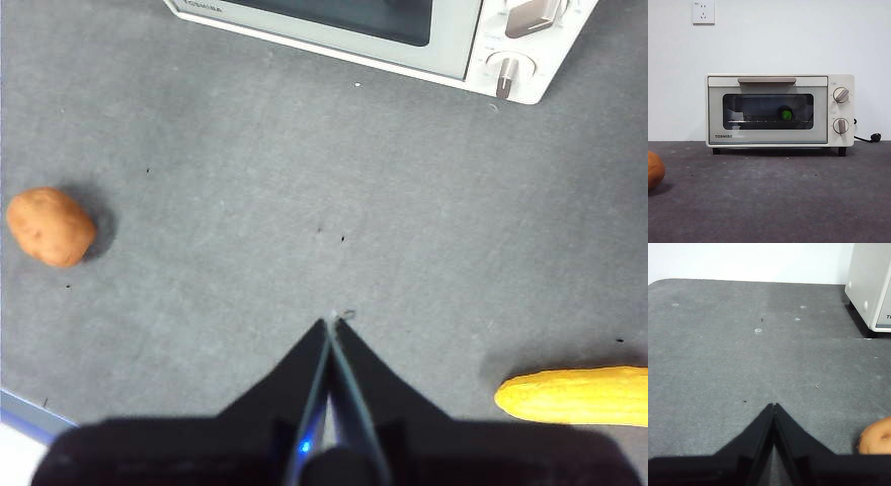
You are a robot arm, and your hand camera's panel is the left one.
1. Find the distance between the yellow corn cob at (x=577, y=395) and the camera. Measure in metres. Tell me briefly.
About 0.346 m.
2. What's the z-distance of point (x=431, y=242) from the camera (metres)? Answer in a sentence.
It's about 0.417 m away.
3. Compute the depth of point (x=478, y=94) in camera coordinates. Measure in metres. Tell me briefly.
Approximately 0.434 m.
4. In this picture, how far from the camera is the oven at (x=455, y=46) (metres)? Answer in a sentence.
That's 0.358 m.
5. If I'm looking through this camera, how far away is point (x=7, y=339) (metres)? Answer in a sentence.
Its depth is about 0.461 m.
